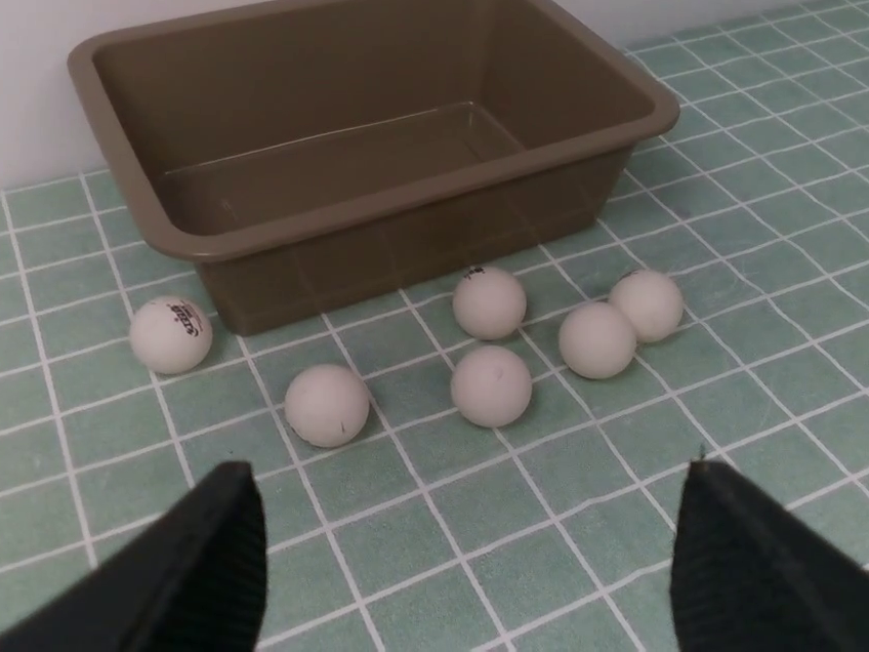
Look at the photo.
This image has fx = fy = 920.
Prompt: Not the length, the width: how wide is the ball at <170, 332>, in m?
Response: 0.040 m

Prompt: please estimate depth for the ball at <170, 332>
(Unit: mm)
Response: 456 mm

